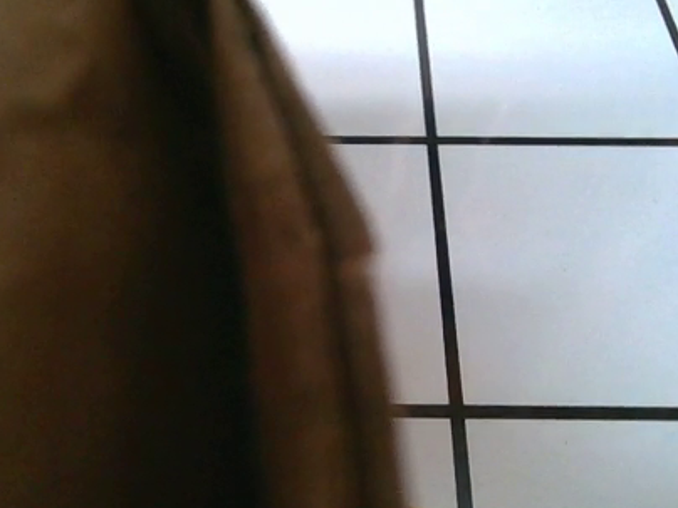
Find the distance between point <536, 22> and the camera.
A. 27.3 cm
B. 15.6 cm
A
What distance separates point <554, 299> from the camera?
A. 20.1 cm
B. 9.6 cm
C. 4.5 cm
A
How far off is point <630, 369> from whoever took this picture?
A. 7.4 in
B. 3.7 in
A
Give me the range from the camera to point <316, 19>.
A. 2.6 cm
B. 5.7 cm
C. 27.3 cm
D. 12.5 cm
C
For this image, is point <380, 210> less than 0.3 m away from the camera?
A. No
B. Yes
B
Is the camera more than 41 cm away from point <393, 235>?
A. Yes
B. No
B
